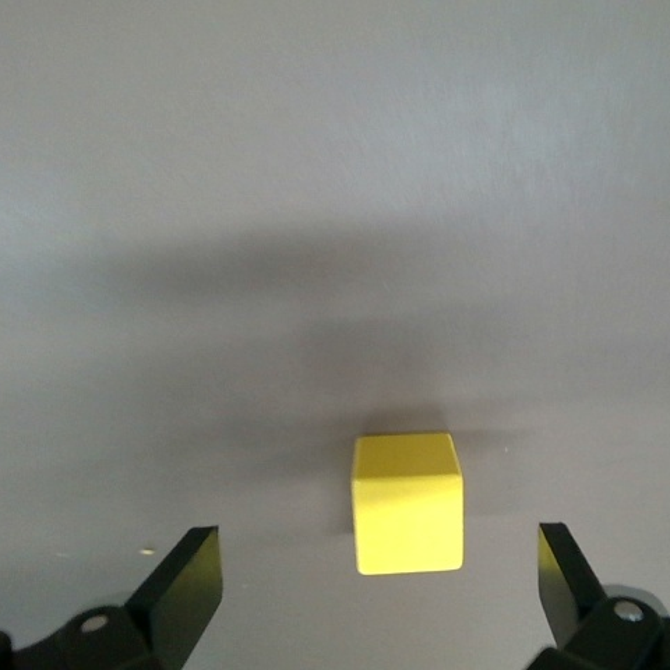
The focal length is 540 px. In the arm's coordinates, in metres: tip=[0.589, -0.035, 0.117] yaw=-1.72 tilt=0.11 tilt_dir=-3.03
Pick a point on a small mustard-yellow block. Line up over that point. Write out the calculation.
Small mustard-yellow block: at (406, 475)
Going straight down, the gripper lands at: (385, 403)
Error right in the image ≈ 0.010 m
Error up in the image ≈ -0.021 m
Image right, in the arm's axes = (cos(yaw), sin(yaw)) = (cos(-1.72), sin(-1.72)) = (-0.149, -0.989)
Image up, in the arm's axes = (-sin(yaw), cos(yaw)) = (0.989, -0.149)
Move = error right * image right + error up * image up = 0.010 * (-0.149, -0.989) + (-0.021) * (0.989, -0.149) = (-0.022, -0.007) m
Target = tip + move = (0.589, -0.035) + (-0.022, -0.007) = (0.567, -0.042) m
Length of the move = sqrt((-0.022)^2 + (-0.007)^2) = 0.023 m
Lined up already (within 0.02 m)? 0.023 >= 0.02, so no
